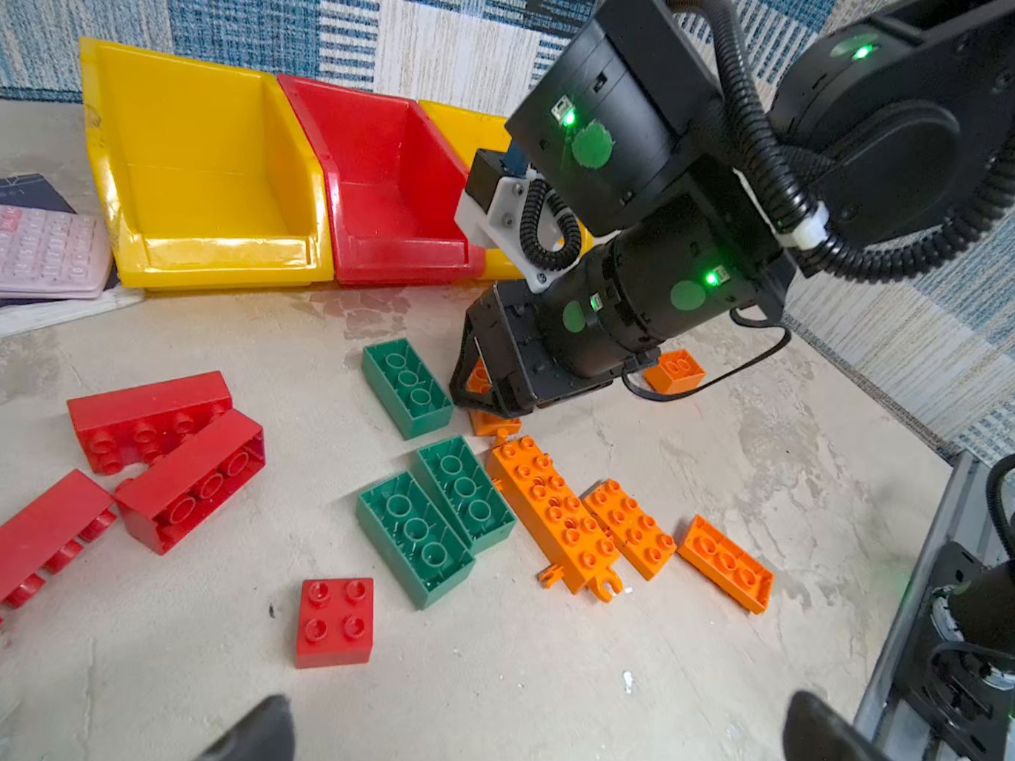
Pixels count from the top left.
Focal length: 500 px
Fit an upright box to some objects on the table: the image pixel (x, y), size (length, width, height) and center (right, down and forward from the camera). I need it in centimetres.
- red toy brick: [158, 507], [6.9, 2.4, 3.2], [-14.9, 5.0, 25.1] cm
- red toy brick: [336, 616], [3.2, 3.2, 2.4], [-7.9, 10.7, 22.7] cm
- green toy brick: [419, 546], [6.8, 3.6, 2.5], [-5.1, 8.3, 26.6] cm

